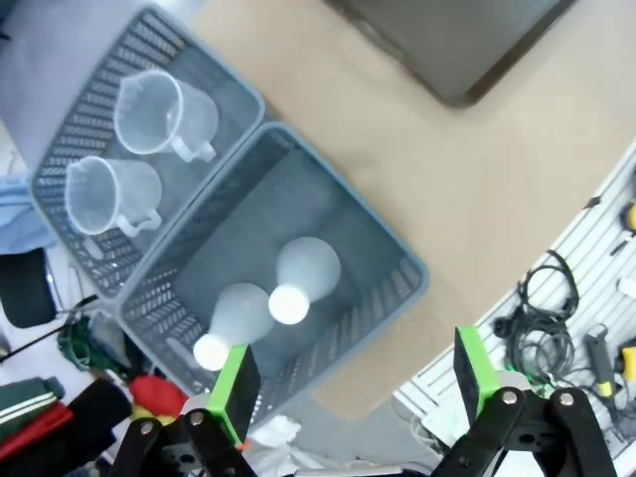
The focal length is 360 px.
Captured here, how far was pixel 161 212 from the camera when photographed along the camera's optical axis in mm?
480

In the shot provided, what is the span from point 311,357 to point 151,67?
44.5 centimetres

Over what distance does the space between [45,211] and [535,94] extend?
0.68 metres

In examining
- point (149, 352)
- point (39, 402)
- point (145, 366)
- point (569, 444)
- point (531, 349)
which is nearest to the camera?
point (569, 444)

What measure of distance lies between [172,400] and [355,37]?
150.6 centimetres

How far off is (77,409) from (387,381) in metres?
1.19

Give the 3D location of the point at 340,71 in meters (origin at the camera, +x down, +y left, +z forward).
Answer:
(-0.223, -0.025, 0.428)

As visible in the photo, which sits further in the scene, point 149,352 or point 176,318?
point 176,318

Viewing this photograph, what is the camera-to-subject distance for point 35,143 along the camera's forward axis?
1506 millimetres

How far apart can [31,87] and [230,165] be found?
6.958ft

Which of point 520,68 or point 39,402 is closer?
point 520,68

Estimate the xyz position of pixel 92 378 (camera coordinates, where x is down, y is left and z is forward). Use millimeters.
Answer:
(687, 1171, 1506)

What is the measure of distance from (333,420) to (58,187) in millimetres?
1450

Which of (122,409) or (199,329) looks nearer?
(199,329)

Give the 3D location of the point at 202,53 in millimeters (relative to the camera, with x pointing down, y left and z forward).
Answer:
(-261, 162, 428)

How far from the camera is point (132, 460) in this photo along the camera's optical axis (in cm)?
7.6

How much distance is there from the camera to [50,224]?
15.06 inches

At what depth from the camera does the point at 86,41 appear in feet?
4.52

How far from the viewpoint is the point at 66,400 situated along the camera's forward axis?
5.511 ft

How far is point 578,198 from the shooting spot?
41.5 centimetres

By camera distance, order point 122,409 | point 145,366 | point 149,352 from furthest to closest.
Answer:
point 145,366 > point 122,409 > point 149,352

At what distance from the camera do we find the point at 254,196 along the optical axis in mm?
464

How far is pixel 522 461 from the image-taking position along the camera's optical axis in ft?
1.38
